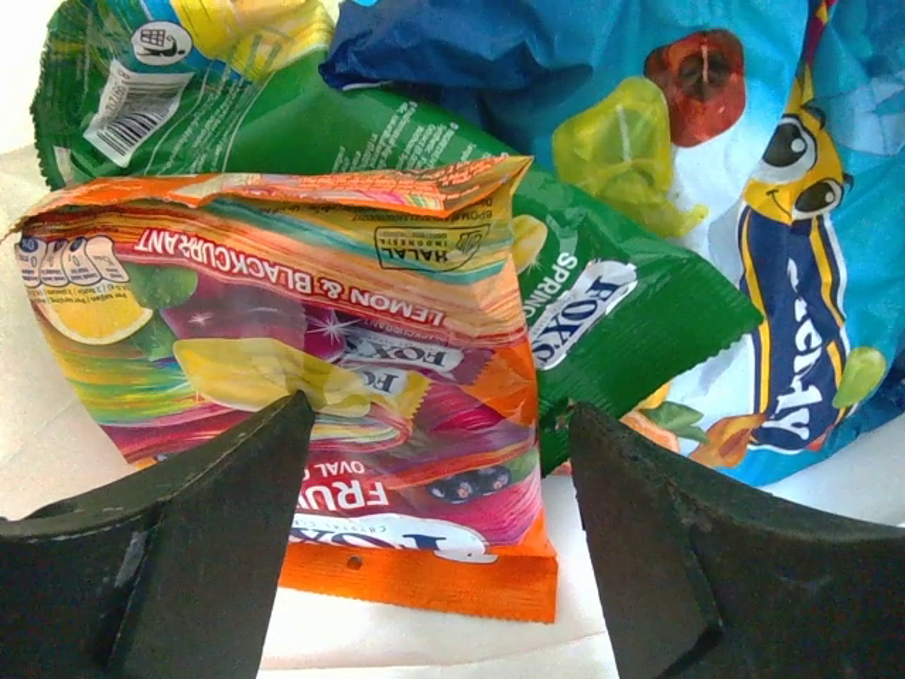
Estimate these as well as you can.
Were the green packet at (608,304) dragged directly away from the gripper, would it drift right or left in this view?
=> Right.
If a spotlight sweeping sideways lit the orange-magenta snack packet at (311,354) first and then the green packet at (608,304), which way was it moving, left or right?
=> Right.
